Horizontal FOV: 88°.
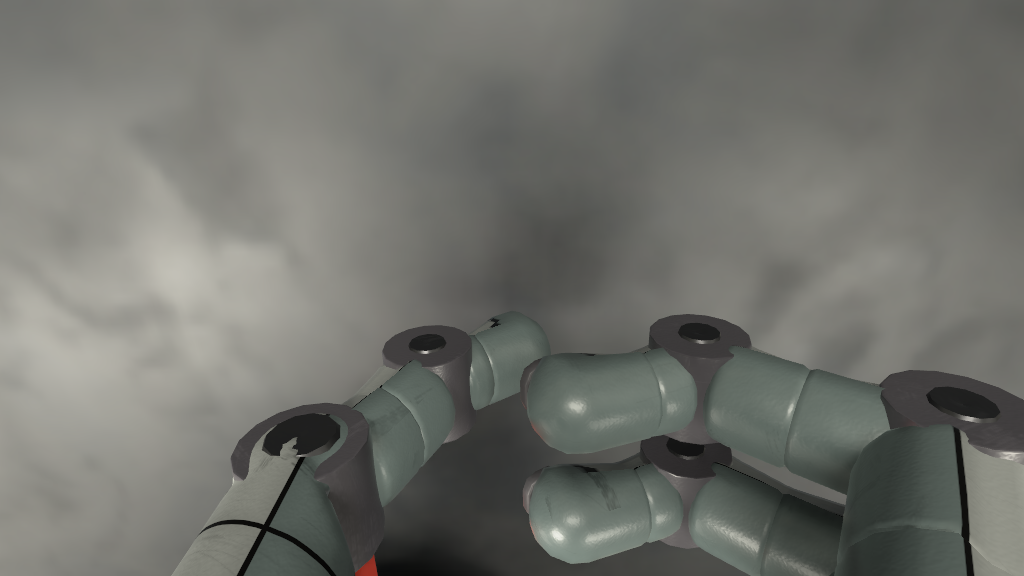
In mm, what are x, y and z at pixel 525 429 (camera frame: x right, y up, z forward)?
(4, -43, 163)

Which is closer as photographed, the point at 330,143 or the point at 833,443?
the point at 833,443

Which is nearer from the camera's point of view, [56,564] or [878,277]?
[878,277]

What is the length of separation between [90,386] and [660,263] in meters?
0.169

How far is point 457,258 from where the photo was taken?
0.142 m

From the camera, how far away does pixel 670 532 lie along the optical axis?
92 mm

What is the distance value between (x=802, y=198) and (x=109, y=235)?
17.9 cm

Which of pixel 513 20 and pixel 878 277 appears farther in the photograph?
pixel 878 277

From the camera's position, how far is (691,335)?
8.7cm

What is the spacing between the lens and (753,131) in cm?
12.9

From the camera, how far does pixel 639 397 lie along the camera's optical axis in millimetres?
80

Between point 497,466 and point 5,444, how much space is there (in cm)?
15.4

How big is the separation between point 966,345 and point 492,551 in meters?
0.156

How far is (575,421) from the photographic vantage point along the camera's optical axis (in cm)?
7.8

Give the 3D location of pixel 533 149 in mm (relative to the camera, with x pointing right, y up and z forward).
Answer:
(5, 34, 131)

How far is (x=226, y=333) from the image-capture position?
0.497 ft

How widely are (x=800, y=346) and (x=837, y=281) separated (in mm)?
21

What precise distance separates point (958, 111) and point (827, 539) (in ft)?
0.357

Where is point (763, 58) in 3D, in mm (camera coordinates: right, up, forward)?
(57, 52, 122)

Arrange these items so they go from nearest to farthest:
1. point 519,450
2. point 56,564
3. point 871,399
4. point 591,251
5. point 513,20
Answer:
point 871,399 < point 513,20 < point 591,251 < point 519,450 < point 56,564

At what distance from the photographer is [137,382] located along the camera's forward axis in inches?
6.23

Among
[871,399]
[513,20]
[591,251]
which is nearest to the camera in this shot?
[871,399]

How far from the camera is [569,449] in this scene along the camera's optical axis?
0.265 ft
